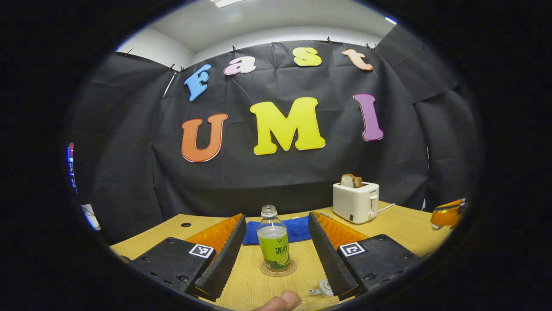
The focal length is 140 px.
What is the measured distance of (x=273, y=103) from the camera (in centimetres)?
60.8

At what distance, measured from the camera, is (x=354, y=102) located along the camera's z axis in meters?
0.576

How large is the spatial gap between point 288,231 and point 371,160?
0.542 metres

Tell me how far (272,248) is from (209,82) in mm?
955

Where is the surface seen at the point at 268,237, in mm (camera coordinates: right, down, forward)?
(-13, 159, 201)

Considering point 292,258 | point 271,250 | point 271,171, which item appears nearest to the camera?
point 271,250

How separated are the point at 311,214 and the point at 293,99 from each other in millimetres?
614

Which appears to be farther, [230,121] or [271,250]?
[230,121]

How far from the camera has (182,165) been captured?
591mm

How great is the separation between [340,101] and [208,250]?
757mm

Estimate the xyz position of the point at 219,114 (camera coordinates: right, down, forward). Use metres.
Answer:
(-0.289, -0.249, 0.632)

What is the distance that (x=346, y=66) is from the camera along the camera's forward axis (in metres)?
0.596

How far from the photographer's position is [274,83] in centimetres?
62.2

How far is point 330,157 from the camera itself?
57.1 centimetres

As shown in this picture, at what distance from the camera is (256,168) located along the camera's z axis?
1.888ft

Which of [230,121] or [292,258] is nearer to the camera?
[292,258]

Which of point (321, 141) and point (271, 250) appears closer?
point (271, 250)

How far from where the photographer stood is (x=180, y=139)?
24.24 inches

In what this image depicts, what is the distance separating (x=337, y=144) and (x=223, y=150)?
52.3cm

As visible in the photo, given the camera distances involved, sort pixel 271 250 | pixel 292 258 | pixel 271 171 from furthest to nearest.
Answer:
1. pixel 271 171
2. pixel 292 258
3. pixel 271 250

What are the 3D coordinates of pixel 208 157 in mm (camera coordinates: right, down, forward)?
(-317, 3, 594)

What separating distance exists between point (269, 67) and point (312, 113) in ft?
1.410

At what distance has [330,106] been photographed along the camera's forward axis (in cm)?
59.2
